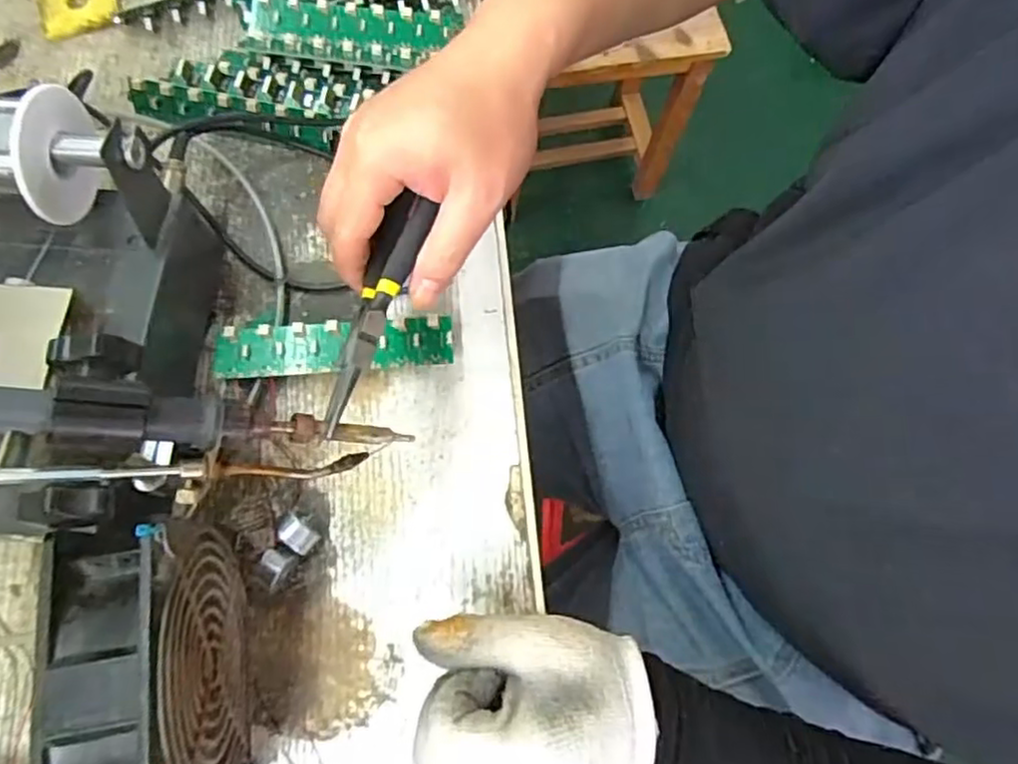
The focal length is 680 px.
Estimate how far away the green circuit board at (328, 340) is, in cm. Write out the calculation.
Edges: (211, 352), (454, 335)
Actual span ≈ 14.5 cm
Apparent span = √((454 - 211)² + (352 - 335)²) = 244 px
Depth = focal length × actual span / apparent span = 680 × 14.5 / 244 = 40.4 cm
